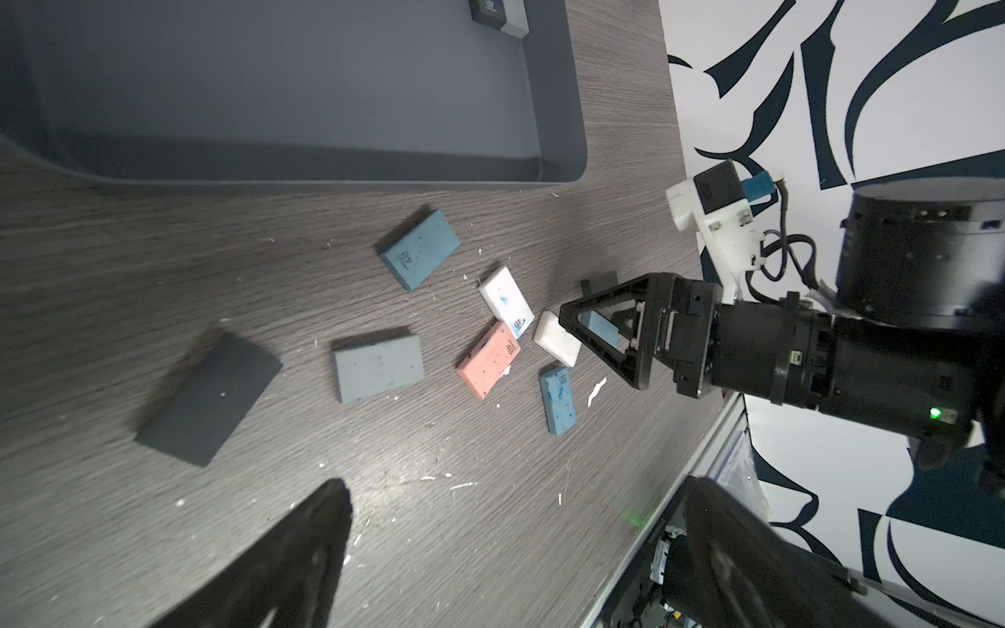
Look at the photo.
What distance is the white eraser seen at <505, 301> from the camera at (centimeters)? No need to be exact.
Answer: About 25 centimeters
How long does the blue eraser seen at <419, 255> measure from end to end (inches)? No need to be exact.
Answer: About 2 inches
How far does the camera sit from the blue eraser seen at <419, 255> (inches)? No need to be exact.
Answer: About 8 inches
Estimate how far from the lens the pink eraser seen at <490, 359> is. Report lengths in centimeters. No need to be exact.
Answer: About 24 centimeters
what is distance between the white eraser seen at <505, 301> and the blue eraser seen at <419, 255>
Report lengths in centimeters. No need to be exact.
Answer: About 7 centimeters
